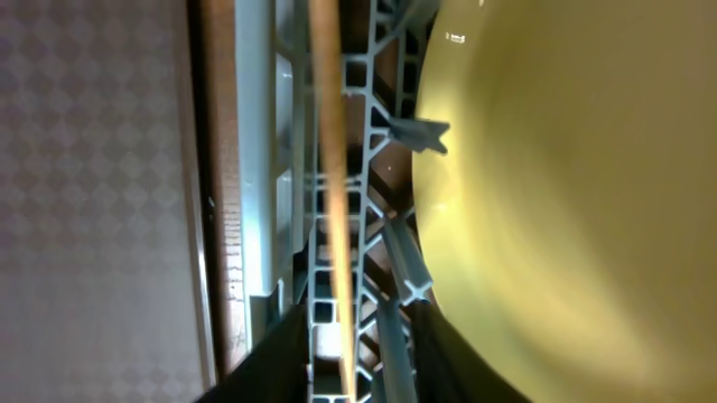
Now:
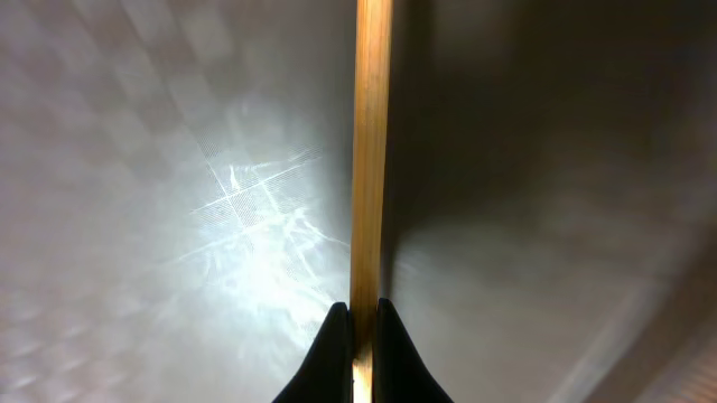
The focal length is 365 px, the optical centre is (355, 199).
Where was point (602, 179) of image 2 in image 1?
[126, 125]
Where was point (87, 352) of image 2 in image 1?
out of view
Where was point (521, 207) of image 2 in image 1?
[98, 155]
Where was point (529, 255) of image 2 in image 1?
[120, 179]
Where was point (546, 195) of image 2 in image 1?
[105, 143]
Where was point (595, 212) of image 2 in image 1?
[135, 142]
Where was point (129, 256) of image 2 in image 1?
out of view
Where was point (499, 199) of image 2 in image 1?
[84, 155]
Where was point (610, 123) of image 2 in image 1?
[109, 96]
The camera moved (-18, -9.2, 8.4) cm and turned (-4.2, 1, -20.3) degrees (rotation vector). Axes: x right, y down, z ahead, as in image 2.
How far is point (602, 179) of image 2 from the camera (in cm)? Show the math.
Same point in image 1: (126, 125)
Lens distortion: small
Without the rotation = (126, 125) rotated by (4.2, -1, 20.3) degrees = (157, 17)
Disparity in x = 157 - 602 = -445 px
Pixels from centre = 157 - 355 = -198 px
Depth = (focal length · move right - pixels from centre · move ahead) / disparity = (365 · (-18) - (-198) · 8.4) / (-445) = (-6570 - (-1663.2)) / (-445) = -4906.8 / (-445) = 11.0 cm
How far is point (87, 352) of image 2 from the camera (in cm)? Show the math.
Same point in image 1: out of view, so can't triangulate
Estimated depth ≈ 14.1 cm
